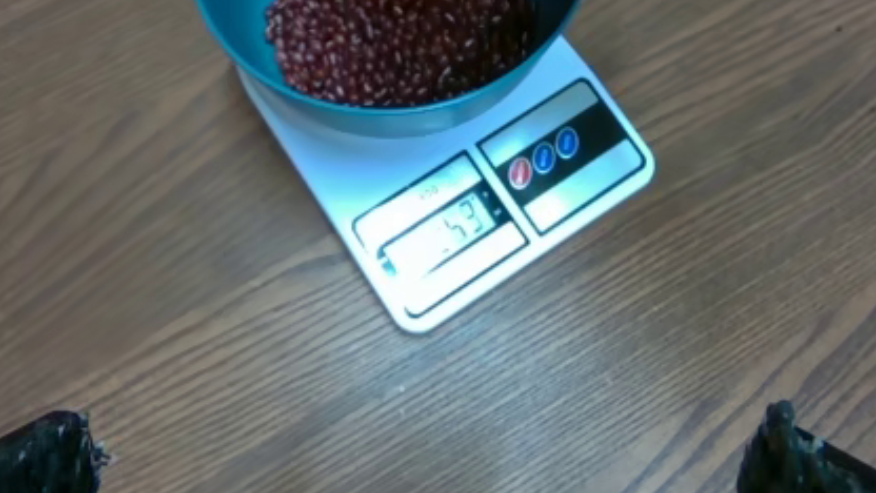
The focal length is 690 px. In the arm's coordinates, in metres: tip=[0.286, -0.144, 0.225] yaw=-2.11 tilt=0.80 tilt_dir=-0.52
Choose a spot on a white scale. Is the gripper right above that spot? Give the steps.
White scale: at (455, 201)
Going straight down, the gripper lands at: (431, 454)
Error right in the image ≈ 0.011 m
Error up in the image ≈ 0.116 m
Image right, in the arm's axes = (cos(yaw), sin(yaw)) = (cos(-2.11), sin(-2.11)) = (-0.513, -0.858)
Image up, in the arm's axes = (-sin(yaw), cos(yaw)) = (0.858, -0.513)
Move = error right × image right + error up × image up = 0.011 × (-0.513, -0.858) + 0.116 × (0.858, -0.513) = (0.094, -0.069) m
Target = tip + move = (0.286, -0.144) + (0.094, -0.069) = (0.380, -0.213) m
Length of the move = √(0.094² + (-0.069)²) = 0.117 m
Lined up (within 0.02 m)? 0.117 ≥ 0.02, so no
